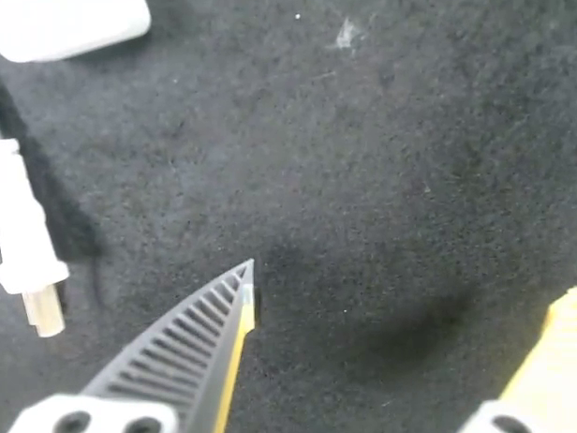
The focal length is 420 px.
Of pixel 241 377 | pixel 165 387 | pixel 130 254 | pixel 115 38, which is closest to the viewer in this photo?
pixel 165 387

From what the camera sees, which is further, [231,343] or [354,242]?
[354,242]

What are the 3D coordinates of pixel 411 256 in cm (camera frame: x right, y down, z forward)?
(4.0, 1.3, 13.8)

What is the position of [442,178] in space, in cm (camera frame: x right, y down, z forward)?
(4.6, -1.1, 12.8)

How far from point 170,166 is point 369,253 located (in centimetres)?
6.7

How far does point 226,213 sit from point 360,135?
45 millimetres

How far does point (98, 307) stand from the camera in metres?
0.14

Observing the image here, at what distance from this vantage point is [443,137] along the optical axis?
0.12 metres

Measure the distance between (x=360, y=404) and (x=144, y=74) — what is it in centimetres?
13.4

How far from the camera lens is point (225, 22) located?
4.25 inches

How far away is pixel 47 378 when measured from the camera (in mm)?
145

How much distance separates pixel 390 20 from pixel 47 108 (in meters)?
0.09

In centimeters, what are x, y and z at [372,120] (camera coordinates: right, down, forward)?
(2.4, -2.7, 12.0)

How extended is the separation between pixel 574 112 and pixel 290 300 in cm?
10.1

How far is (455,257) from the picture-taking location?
139mm

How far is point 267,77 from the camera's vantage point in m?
0.11

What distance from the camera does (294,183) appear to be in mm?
125

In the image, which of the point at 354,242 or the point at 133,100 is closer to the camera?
the point at 133,100

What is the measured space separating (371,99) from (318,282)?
5.9 centimetres

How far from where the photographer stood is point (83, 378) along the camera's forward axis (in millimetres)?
146

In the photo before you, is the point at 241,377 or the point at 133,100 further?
the point at 241,377

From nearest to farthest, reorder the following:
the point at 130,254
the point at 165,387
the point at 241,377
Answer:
the point at 165,387 → the point at 130,254 → the point at 241,377

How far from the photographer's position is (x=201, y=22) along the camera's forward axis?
108 millimetres
